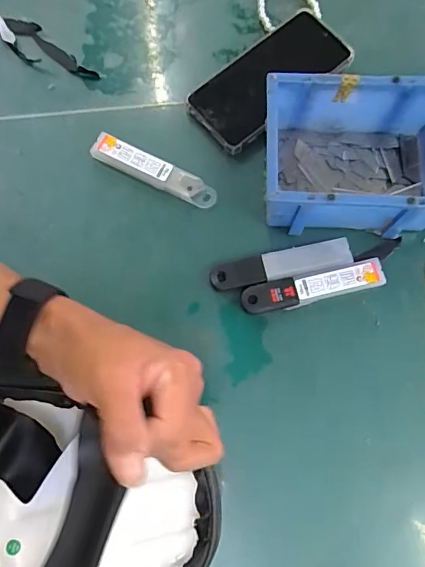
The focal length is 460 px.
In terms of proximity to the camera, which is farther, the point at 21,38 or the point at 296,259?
the point at 21,38

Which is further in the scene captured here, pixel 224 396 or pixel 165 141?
pixel 165 141

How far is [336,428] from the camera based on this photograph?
38.9 centimetres

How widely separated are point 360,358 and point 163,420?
22.8 cm

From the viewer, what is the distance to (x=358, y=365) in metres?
0.403

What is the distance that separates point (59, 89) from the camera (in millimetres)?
478

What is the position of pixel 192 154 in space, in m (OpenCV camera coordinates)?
(-0.019, -0.122, 0.444)

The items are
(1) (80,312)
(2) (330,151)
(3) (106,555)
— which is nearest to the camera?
(1) (80,312)

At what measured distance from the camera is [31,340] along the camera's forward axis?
279 millimetres

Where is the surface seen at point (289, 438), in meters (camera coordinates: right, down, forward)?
(0.065, 0.130, 0.385)

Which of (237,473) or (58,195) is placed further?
(58,195)

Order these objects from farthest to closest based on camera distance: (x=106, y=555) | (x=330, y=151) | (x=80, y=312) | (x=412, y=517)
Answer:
(x=330, y=151)
(x=412, y=517)
(x=106, y=555)
(x=80, y=312)

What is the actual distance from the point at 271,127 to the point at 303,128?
0.055 meters

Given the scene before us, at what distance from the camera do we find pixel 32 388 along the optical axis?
320mm

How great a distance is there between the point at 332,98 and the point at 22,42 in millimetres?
327

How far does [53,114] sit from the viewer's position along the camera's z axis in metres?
0.463

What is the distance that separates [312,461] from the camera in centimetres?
38.3

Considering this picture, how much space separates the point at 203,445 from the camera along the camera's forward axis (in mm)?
265

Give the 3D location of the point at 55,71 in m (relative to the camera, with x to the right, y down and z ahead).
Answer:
(-0.161, -0.218, 0.479)

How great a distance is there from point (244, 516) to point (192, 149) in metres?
0.330

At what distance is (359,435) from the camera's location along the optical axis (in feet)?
1.272

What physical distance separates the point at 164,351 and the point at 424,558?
0.286 m

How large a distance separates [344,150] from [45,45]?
326mm
